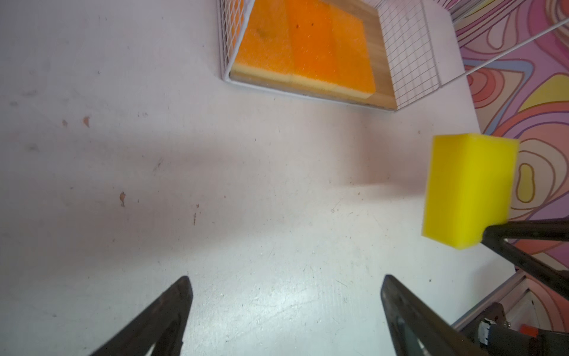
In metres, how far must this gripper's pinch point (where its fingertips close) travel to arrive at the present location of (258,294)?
0.12

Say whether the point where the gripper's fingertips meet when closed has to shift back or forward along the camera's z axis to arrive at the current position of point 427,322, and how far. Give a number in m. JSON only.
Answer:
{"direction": "back", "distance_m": 0.028}

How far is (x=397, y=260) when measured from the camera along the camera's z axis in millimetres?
301

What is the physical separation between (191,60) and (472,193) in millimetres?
280

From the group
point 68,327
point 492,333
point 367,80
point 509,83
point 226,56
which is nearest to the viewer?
point 68,327

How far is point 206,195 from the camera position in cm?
19.1

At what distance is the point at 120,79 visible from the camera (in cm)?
17.5

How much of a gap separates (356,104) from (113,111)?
0.972ft

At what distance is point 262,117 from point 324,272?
0.19 m

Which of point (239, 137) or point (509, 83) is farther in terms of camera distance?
point (509, 83)

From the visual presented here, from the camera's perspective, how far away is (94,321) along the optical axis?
0.14 metres

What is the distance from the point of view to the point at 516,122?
1.740ft

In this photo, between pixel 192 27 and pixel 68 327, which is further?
pixel 192 27

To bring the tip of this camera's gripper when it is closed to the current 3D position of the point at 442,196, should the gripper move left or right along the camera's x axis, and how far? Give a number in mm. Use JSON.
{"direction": "right", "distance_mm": 133}

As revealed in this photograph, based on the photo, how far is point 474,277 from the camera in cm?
39.9

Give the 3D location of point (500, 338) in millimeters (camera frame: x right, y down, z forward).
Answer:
(356, 253, 330)

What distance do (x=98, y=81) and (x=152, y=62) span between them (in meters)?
0.05

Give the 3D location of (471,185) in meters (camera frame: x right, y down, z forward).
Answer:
(0.145, 0.008, 0.156)

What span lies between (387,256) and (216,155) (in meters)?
0.27

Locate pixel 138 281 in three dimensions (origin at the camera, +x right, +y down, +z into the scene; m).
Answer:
(-0.117, 0.078, 0.157)

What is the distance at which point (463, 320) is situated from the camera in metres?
0.35

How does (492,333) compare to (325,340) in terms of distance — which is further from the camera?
(492,333)

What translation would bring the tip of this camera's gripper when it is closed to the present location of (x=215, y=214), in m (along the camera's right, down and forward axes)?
(-0.068, -0.015, 0.098)

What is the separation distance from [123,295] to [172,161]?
0.340ft

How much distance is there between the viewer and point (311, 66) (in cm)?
24.0

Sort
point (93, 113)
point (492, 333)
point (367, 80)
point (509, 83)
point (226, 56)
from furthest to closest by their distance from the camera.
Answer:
point (509, 83) → point (492, 333) → point (367, 80) → point (226, 56) → point (93, 113)

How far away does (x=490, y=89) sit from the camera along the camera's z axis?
0.57 meters
